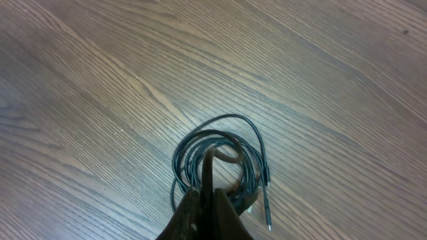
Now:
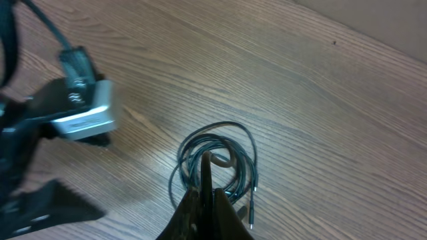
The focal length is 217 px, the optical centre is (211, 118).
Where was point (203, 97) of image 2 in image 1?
[237, 82]
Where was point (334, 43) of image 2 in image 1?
[405, 32]
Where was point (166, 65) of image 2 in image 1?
[197, 39]
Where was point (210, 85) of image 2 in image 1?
[246, 69]
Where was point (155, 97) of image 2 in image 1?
[181, 75]
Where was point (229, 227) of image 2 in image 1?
on the gripper
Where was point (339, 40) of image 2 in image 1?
[412, 29]
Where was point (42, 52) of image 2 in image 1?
[57, 9]
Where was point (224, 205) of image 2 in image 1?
on the gripper
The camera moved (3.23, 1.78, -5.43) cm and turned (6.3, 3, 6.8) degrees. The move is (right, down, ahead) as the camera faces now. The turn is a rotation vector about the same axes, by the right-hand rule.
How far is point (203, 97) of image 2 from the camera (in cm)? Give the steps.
Match in image 1: (237, 82)
Lens distortion: small
Without the rotation = (237, 82) rotated by (-6.3, -3, -6.8) degrees = (222, 104)
Parallax in x = 222 - 203 = 19 px
Pixels from centre = 222 - 211 = 11 px
Depth = (focal length · move right - pixels from centre · move ahead) / parallax = (217 · 3.23 - 11 · (-5.43)) / 19 = (700.91 - (-59.73)) / 19 = 760.64 / 19 = 40.0 cm
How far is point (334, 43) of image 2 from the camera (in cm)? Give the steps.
Match in image 1: (405, 32)
Lens distortion: small
Without the rotation = (405, 32) rotated by (-6.3, -3, -6.8) degrees = (369, 42)
Parallax in x = 369 - 334 = 35 px
Pixels from centre = 369 - 211 = 158 px
Depth = (focal length · move right - pixels from centre · move ahead) / parallax = (217 · 3.23 - 158 · (-5.43)) / 35 = (700.91 - (-857.94)) / 35 = 1558.85 / 35 = 44.5 cm
